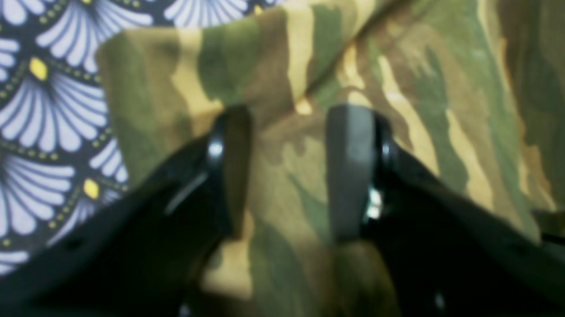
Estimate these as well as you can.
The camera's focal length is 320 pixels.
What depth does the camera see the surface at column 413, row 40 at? I'd estimate 11.2 cm.
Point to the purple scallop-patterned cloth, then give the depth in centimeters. column 2, row 80, 8.5 cm
